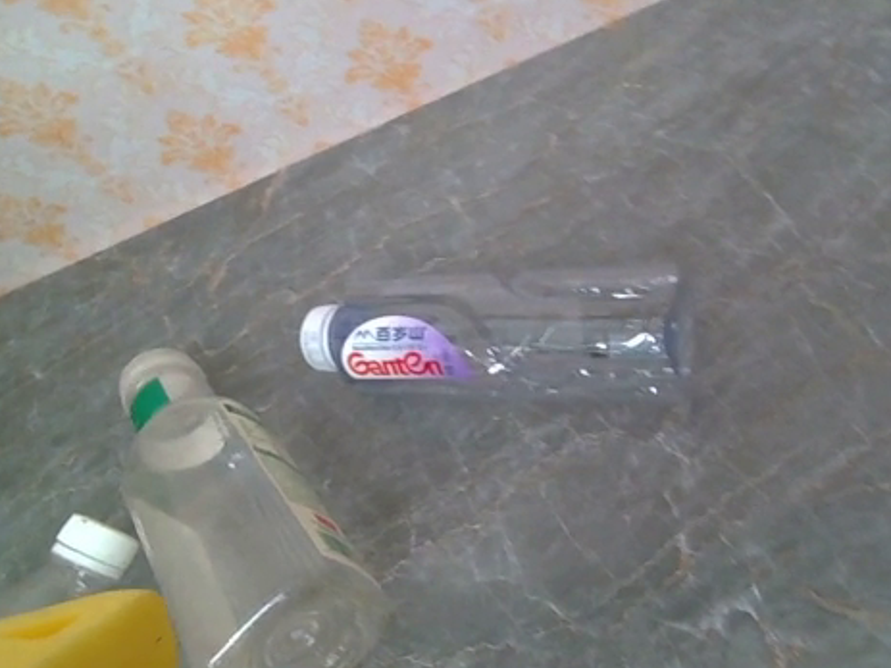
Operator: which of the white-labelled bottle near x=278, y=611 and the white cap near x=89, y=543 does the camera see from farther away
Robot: The white cap is farther.
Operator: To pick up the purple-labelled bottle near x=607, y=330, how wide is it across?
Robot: The purple-labelled bottle near x=607, y=330: about 4.8cm.
